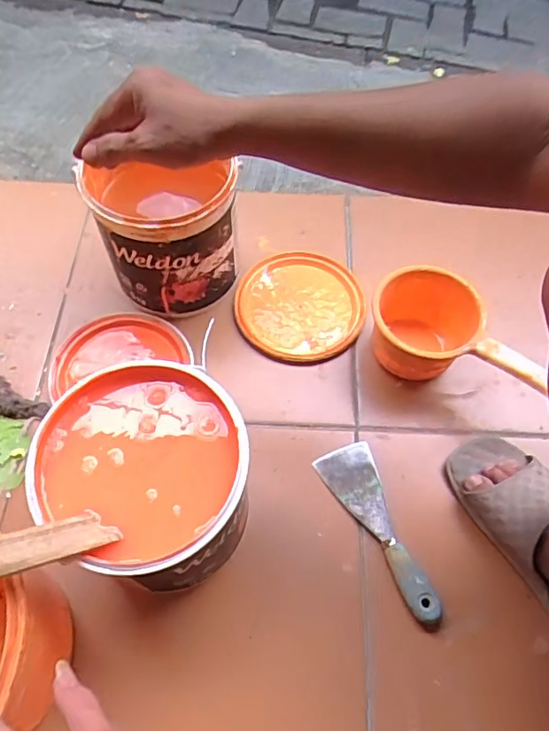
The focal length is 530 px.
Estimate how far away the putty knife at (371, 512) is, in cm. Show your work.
Opposite edges: (338, 449), (428, 629)
True size across the line of sight ≈ 22.1 cm
Size in pixels = √((428 - 338)² + (629 - 449)²) = 201 px
Depth = focal length · true size / size in pixels = 530 · 22.1 / 201 = 58.3 cm
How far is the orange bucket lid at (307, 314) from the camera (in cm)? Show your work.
Opposite edges: (233, 309), (365, 309)
True size across the line of sight ≈ 18.1 cm
Size in pixels = 365 - 233 = 132 px
Depth = focal length · true size / size in pixels = 530 · 18.1 / 132 = 72.7 cm
